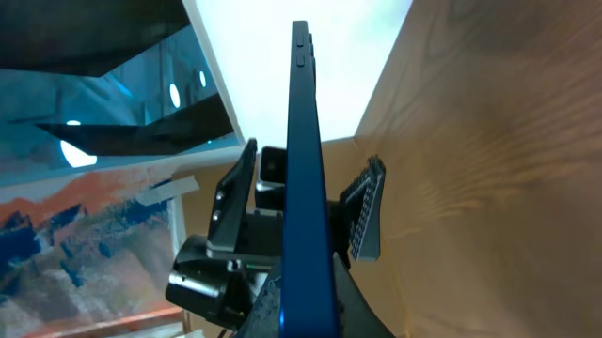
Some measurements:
Q1. depth of the surface at (442, 77)
A1. 0.47 m

Q2. I'd like the distance from the camera to the surface at (16, 174).
A2. 0.88 m

Q3. How much distance separates the camera from the surface at (77, 316)?
A3. 0.74 m

Q4. Is the surface at (477, 275) nearer the camera than the surface at (248, 88) is? True or false?
A4. true

